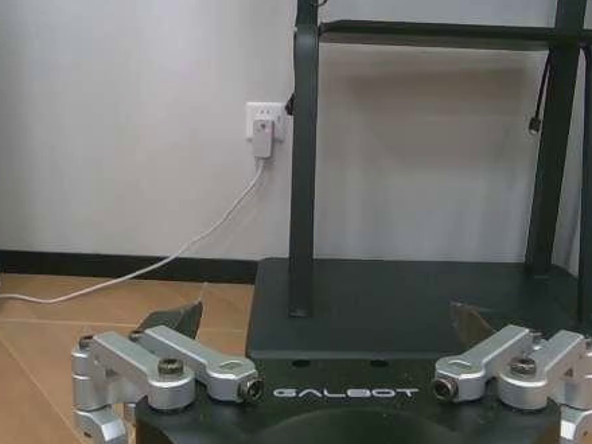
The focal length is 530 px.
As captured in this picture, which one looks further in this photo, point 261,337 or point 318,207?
point 318,207

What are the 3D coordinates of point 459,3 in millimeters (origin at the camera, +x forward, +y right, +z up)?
(1109, 354, 473)

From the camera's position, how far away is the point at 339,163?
1212 millimetres

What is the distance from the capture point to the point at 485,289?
108.2 cm

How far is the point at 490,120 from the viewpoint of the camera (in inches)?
46.26

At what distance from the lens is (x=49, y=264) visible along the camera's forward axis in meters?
1.294

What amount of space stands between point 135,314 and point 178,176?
1.064ft

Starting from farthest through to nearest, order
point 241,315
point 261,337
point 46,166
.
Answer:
point 46,166 → point 241,315 → point 261,337

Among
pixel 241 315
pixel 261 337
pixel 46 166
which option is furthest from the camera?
pixel 46 166

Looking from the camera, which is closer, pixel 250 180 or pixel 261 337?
pixel 261 337

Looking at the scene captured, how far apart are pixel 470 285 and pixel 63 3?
3.494 ft

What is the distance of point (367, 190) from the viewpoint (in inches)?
48.31

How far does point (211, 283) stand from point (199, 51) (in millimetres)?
543

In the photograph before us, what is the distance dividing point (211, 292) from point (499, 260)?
2.263 feet

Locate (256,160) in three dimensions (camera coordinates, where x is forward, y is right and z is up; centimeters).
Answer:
(121.5, -9.1, 14.2)

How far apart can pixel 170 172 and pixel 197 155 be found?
77 mm

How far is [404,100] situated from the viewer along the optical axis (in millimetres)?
1168

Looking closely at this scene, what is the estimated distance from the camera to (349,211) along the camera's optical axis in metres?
1.242

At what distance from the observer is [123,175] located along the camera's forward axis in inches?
48.71

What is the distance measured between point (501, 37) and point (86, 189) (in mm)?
952

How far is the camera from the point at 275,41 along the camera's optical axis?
1141mm

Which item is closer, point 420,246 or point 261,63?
point 261,63

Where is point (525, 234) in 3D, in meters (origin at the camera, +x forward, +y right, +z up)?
(1.244, 0.543, -0.030)
